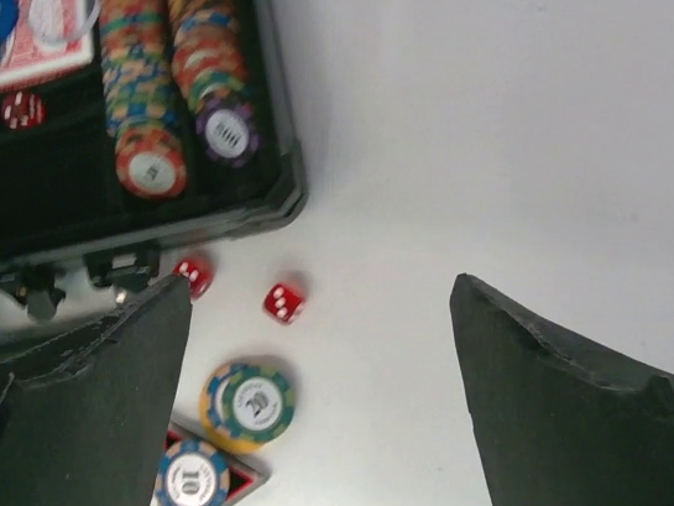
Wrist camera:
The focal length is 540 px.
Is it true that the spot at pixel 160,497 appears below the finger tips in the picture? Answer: Yes.
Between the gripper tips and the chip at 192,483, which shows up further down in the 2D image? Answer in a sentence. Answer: In the 2D image, the chip at 192,483 appears further down.
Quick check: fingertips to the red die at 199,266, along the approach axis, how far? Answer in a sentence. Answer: To be level with the red die at 199,266, the gripper must still advance 9.1 centimeters.
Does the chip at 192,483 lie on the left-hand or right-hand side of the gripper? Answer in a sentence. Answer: In the photo, the chip at 192,483 is found to the left of the gripper.
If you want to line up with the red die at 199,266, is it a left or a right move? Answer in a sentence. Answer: To bring the tool in line with the red die at 199,266, nudge it left.
